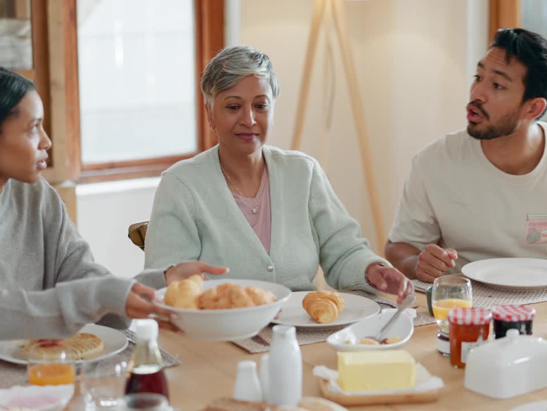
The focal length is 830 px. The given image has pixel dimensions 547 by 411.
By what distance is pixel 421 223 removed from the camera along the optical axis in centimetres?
241

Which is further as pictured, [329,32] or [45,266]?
[329,32]

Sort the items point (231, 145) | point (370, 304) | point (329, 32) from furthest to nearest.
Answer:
1. point (329, 32)
2. point (231, 145)
3. point (370, 304)

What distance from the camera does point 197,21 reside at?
3.92 meters

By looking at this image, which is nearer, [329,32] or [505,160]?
[505,160]

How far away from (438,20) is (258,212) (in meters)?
1.79

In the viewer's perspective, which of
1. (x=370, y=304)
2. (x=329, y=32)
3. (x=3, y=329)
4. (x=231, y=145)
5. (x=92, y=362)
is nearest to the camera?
(x=92, y=362)

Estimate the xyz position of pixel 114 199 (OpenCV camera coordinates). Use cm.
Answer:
(-70, -3, 369)

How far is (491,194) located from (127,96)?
6.75 ft

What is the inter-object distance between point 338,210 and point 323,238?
3.9 inches

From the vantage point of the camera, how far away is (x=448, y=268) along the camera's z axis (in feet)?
6.70

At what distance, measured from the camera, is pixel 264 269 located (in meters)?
2.06

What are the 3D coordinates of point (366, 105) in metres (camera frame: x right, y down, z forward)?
(0.45, -0.48, 3.98)

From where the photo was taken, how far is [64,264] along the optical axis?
1.86 metres

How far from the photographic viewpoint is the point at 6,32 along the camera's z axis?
9.51 ft

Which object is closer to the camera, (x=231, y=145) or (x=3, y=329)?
(x=3, y=329)

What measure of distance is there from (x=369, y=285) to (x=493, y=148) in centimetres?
69

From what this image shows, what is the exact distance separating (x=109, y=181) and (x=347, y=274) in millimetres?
1979

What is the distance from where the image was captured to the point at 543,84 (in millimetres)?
2435

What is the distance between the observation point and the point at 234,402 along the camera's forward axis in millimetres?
1209

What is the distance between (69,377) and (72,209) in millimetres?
1911

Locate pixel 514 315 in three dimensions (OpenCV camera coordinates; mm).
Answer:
(440, 201, 1509)

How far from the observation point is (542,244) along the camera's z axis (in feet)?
7.64
